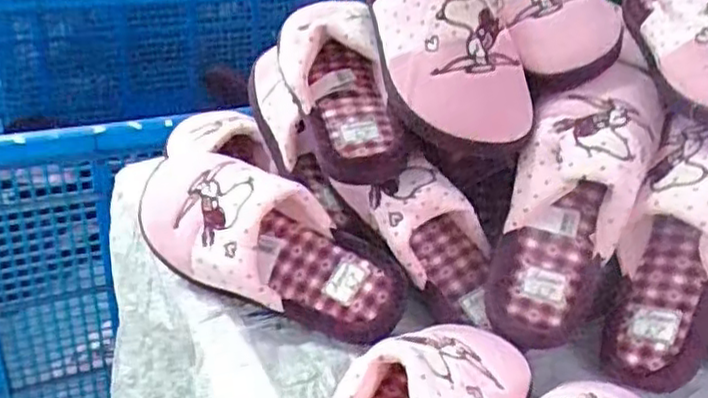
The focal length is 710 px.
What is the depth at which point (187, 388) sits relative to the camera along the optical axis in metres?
0.631

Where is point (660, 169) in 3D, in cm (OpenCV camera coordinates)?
(24.0, -2.3, 55.3)

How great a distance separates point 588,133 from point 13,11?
117.0 centimetres

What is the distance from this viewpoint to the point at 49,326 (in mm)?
931

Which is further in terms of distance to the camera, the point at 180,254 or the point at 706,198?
the point at 180,254

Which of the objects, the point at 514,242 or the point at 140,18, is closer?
the point at 514,242

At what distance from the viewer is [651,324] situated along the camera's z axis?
1.741ft

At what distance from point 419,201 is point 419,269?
0.178 feet

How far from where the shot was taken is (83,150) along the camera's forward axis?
82.0cm

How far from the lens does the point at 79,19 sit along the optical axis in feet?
4.592

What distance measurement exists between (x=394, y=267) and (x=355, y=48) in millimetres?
203

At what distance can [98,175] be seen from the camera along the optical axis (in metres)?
0.844

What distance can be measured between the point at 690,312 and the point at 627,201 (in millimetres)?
94

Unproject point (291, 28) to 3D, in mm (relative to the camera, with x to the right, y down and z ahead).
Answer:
(-60, -164, 682)

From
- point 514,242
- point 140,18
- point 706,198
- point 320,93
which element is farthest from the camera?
point 140,18

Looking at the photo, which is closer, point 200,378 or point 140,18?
point 200,378

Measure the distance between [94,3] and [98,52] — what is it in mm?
128

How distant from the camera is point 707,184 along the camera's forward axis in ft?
1.660

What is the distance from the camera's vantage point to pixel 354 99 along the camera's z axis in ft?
2.004

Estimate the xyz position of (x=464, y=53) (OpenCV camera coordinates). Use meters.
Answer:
(0.084, -0.111, 0.540)

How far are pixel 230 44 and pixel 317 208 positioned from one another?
4.184 ft

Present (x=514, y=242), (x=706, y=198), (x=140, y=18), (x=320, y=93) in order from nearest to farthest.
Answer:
1. (x=706, y=198)
2. (x=514, y=242)
3. (x=320, y=93)
4. (x=140, y=18)

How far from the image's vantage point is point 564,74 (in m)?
0.566
